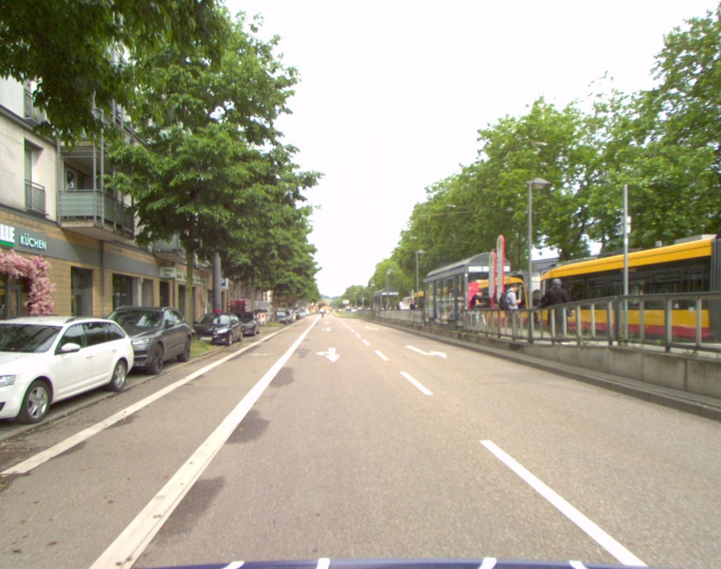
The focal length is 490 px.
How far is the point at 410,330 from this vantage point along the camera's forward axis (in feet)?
95.2

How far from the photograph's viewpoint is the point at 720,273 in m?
14.9

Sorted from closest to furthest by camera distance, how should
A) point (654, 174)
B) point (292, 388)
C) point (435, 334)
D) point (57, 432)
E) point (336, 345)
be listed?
point (57, 432), point (292, 388), point (336, 345), point (435, 334), point (654, 174)

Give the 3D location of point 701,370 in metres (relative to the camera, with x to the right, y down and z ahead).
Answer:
(4.76, 1.23, 7.23)

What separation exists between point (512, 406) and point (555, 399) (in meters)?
0.95

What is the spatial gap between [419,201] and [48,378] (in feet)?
174

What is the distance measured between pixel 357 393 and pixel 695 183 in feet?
91.6

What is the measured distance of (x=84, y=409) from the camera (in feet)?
26.6

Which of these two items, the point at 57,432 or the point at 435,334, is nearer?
the point at 57,432

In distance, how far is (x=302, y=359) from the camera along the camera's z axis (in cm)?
1615

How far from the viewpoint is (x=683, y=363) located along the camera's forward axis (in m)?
7.67

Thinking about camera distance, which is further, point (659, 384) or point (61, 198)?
point (61, 198)

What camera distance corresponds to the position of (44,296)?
580 inches

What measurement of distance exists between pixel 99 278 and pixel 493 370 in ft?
50.0

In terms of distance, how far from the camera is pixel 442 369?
41.7ft

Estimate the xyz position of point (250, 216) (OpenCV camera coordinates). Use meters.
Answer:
(-4.15, -2.49, 18.14)

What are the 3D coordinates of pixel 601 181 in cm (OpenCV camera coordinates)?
(1681, -717, 3661)

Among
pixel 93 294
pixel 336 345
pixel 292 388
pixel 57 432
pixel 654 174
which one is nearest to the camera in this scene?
pixel 57 432

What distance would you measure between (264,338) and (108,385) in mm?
18357

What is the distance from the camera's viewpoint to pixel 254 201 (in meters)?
16.3

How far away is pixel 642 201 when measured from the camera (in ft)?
94.0

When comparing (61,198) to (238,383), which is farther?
(61,198)

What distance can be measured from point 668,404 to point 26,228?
641 inches
